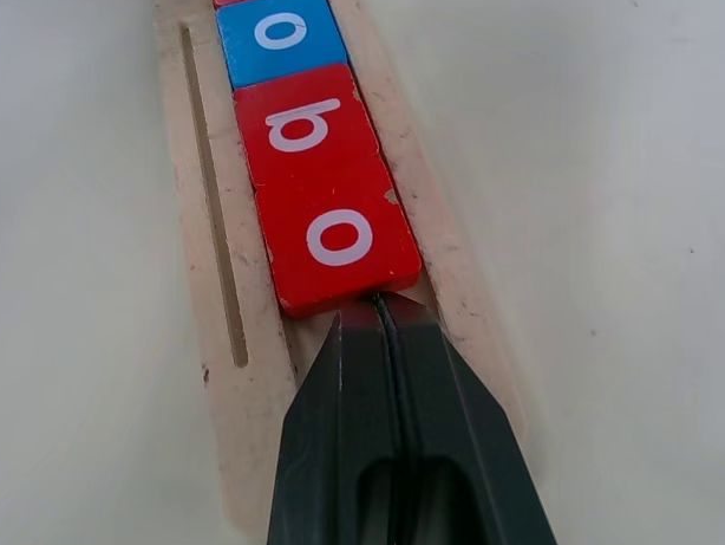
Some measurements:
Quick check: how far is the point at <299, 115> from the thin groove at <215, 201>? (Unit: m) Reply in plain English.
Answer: ~0.028 metres
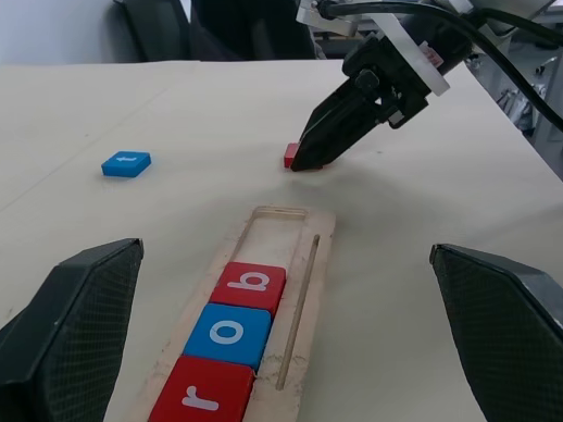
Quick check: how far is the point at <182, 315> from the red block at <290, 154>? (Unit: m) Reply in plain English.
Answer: ~0.179 metres
